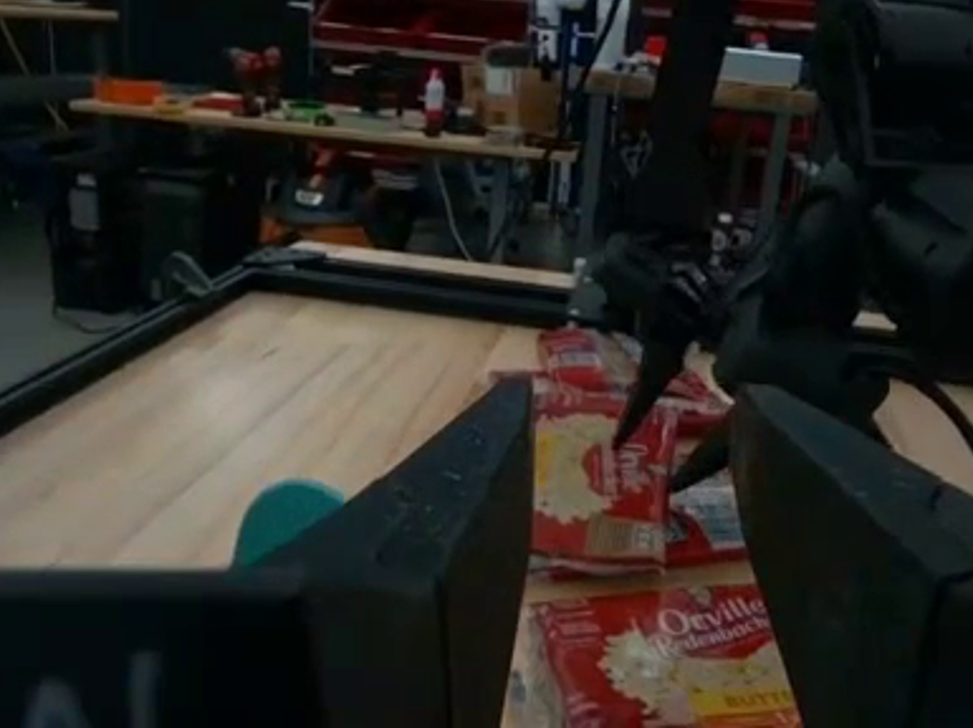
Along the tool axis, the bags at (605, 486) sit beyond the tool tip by 26.9 cm.
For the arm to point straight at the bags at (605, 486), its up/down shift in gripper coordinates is 19.2 cm down.
